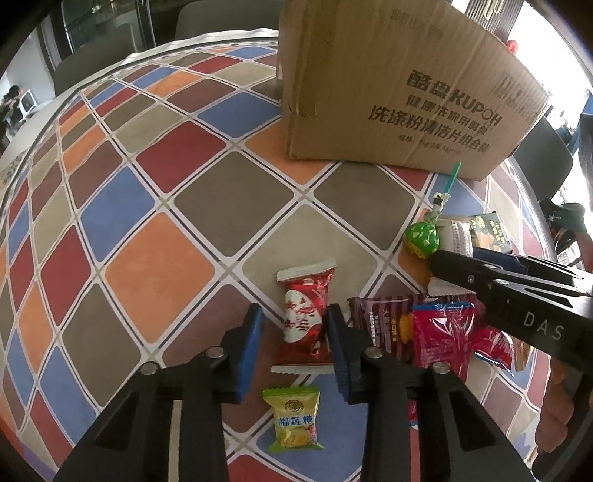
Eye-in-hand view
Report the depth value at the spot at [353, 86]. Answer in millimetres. 104 mm
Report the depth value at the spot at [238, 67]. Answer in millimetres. 238 mm
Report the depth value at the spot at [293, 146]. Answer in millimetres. 152 mm
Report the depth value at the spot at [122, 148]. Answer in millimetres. 167 mm
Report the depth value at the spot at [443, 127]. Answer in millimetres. 127 mm
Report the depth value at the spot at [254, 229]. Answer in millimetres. 146 mm
